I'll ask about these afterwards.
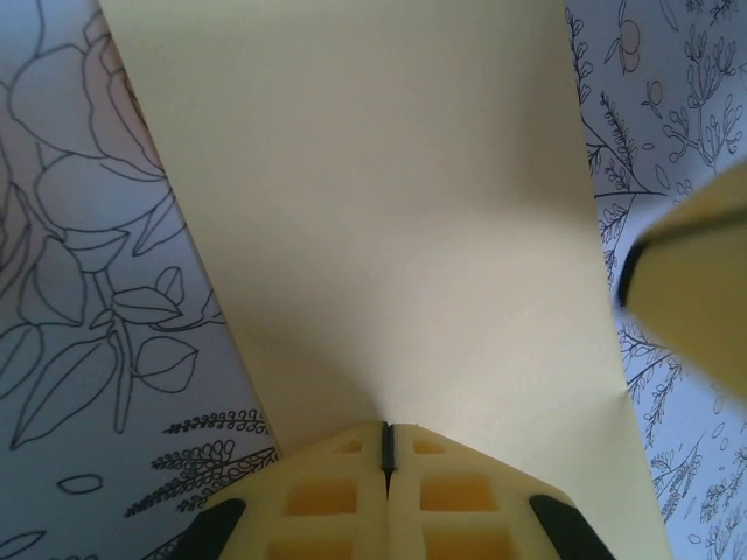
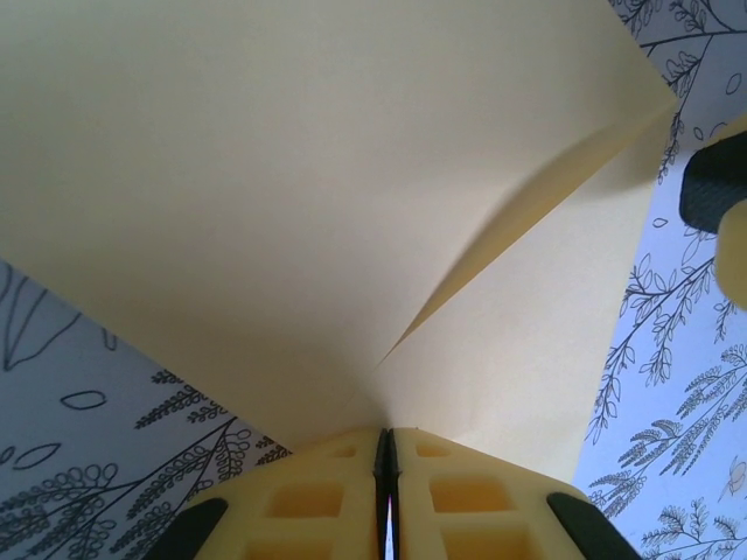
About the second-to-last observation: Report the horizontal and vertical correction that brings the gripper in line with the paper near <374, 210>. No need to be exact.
Left: 3 millimeters, up: 46 millimeters
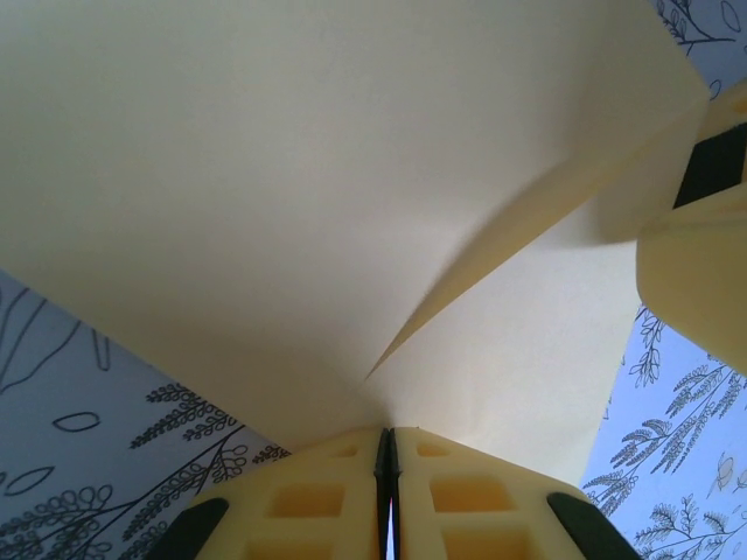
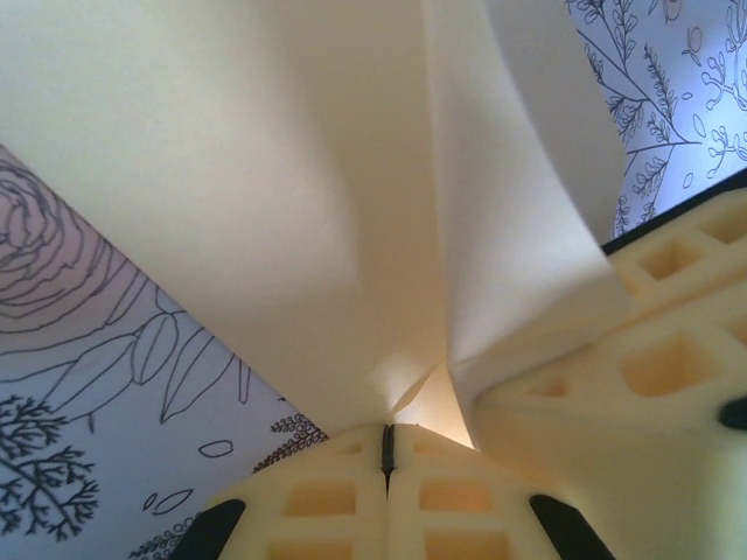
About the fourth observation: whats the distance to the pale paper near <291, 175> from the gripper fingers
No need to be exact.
About 58 millimeters
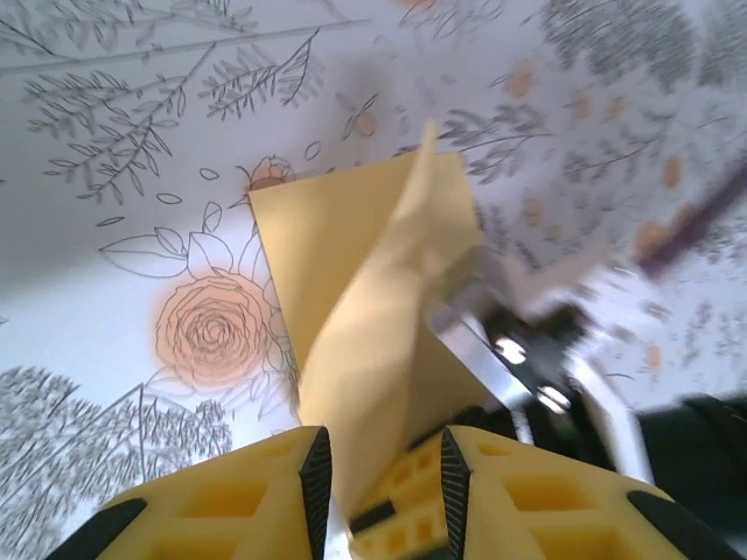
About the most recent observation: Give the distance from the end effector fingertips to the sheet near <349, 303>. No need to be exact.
About 71 millimeters
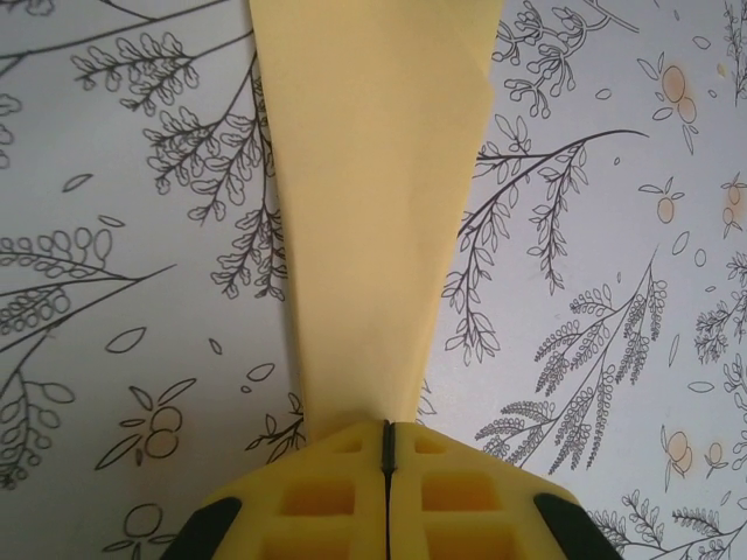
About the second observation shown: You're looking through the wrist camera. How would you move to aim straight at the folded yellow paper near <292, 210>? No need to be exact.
Left: 16 millimeters, up: 50 millimeters
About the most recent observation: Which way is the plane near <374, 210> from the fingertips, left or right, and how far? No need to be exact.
Left: 3 millimeters
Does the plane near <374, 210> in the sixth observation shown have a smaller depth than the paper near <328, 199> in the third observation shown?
No
